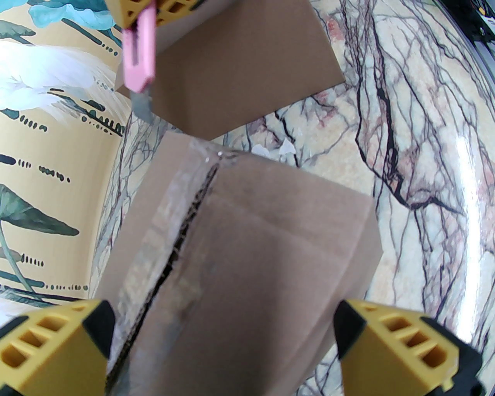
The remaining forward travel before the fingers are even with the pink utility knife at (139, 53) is 9.5 cm.
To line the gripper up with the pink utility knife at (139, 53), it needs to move 4.2 cm to the left.
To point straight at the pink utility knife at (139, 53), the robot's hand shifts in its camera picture up.
